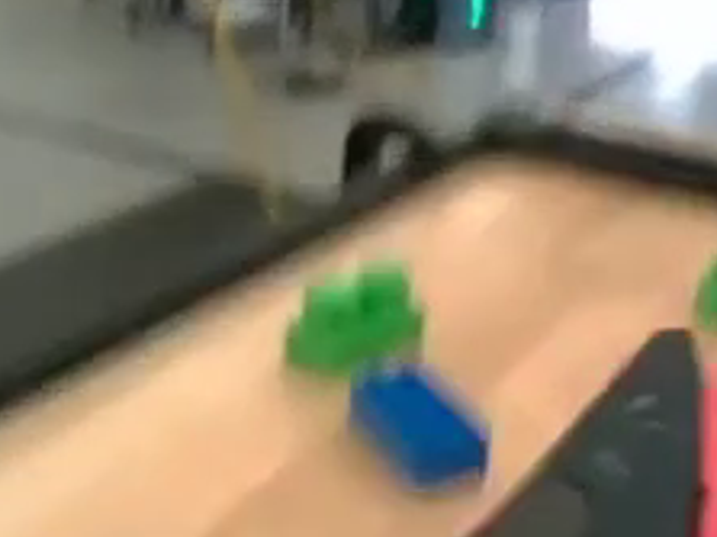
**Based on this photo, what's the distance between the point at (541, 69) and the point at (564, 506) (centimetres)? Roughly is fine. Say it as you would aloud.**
Four hundred forty-two centimetres

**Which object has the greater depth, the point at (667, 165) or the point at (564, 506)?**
The point at (667, 165)

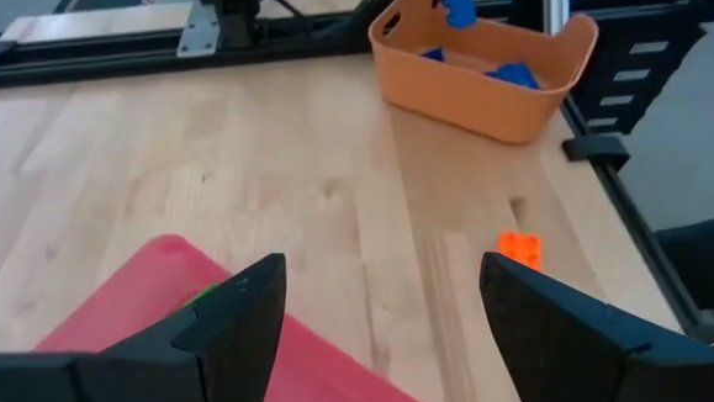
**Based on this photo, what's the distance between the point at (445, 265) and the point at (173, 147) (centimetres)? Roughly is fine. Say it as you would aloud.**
Thirty-one centimetres

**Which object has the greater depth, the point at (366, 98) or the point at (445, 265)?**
The point at (366, 98)

